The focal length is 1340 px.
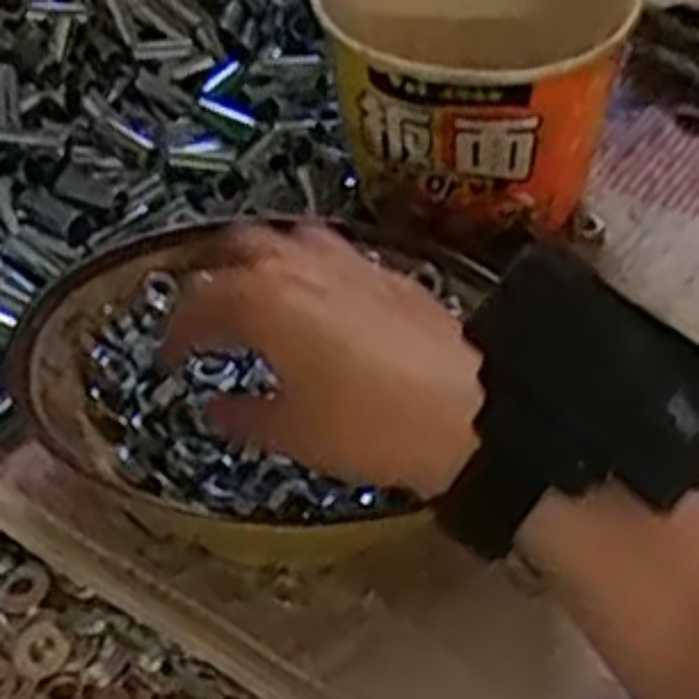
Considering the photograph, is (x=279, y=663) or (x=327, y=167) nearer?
(x=279, y=663)

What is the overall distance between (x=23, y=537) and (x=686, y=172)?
377 millimetres

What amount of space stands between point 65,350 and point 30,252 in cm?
10.0

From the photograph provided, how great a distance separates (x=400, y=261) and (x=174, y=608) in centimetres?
17.1

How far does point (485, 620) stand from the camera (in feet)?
1.512

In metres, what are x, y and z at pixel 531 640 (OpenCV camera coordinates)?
(0.063, 0.101, 0.457)

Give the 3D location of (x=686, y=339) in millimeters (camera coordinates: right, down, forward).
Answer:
(145, -4, 571)

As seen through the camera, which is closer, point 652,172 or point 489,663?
point 489,663

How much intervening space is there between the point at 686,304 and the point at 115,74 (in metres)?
0.311

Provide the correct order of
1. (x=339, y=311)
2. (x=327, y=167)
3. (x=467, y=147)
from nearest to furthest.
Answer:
(x=339, y=311), (x=467, y=147), (x=327, y=167)

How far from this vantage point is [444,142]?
0.583 meters

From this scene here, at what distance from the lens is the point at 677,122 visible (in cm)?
70.6

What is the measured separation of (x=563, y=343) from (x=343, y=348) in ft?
0.249

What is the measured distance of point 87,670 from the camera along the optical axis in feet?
1.562

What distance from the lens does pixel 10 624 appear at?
0.495 meters

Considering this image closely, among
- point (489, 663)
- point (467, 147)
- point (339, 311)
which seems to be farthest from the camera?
point (467, 147)

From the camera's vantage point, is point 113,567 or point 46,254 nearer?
point 113,567

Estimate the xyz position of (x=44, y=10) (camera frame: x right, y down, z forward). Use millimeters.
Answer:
(-154, -171, 702)

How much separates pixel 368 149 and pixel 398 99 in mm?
50

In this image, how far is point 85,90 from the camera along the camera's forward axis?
0.666 meters

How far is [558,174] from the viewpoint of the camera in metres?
0.603

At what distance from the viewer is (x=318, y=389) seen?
1.288 ft

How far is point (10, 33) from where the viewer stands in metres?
0.673
